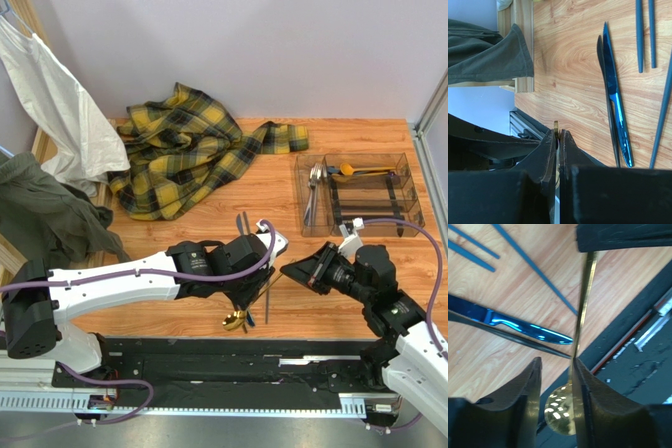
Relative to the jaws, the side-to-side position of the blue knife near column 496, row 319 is 0.077 meters left.
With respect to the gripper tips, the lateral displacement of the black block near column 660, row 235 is 0.046 meters right.
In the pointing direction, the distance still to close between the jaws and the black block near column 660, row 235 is 0.010 meters.
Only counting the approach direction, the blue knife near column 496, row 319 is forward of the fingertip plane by 0.098 meters.
